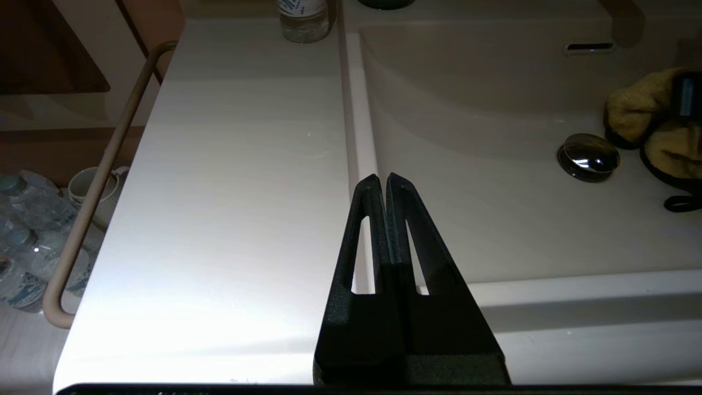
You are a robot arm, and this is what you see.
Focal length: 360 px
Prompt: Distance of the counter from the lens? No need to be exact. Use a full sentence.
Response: The counter appears at a camera distance of 0.40 m.

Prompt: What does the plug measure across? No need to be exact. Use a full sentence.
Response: In reality, the plug is 0.07 m wide.

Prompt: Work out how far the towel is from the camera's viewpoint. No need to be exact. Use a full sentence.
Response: The towel is at a depth of 0.47 m.

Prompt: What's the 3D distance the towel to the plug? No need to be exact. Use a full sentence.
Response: The Euclidean distance from the towel to the plug measures 0.11 m.

